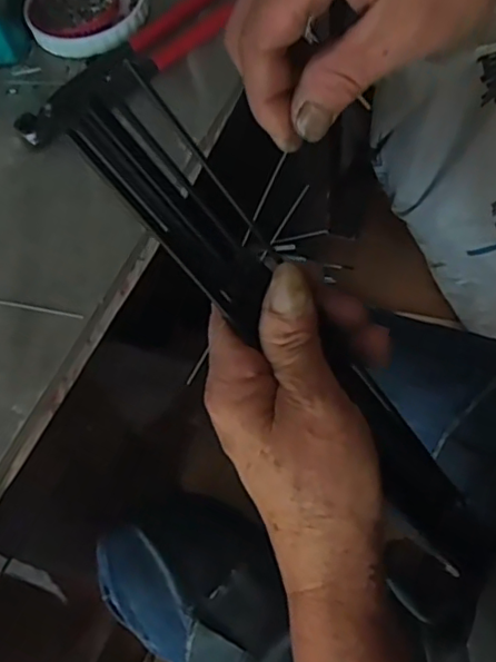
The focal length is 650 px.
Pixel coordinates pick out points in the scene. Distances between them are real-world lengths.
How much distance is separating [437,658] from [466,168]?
84.0cm

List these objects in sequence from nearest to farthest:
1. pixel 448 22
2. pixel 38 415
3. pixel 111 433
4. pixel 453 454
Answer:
pixel 448 22 < pixel 38 415 < pixel 453 454 < pixel 111 433

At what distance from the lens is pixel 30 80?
0.467 meters

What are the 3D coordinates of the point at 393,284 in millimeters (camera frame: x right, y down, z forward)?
(284, -92, 1271)

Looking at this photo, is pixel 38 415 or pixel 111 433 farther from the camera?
pixel 111 433

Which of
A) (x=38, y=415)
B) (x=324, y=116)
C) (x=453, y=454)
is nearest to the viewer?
(x=324, y=116)

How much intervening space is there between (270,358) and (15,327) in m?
0.178

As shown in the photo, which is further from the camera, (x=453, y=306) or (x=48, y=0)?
(x=453, y=306)

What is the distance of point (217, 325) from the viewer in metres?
0.265

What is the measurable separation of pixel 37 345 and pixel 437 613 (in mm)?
308

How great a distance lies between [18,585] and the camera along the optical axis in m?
0.989

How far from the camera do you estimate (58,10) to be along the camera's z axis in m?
0.489

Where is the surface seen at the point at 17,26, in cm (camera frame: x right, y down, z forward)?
(-16.7, -22.1, 47.2)

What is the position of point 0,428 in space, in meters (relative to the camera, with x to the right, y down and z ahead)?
(-0.129, 0.051, 0.344)

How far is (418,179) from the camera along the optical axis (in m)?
1.112

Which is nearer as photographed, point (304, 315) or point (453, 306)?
point (304, 315)

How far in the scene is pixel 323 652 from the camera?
9.26 inches

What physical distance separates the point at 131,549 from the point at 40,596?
0.554 meters

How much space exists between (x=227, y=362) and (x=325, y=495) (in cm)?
6.3

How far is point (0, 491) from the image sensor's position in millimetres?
343

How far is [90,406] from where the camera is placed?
0.758 metres

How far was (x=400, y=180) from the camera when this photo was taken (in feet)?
3.732
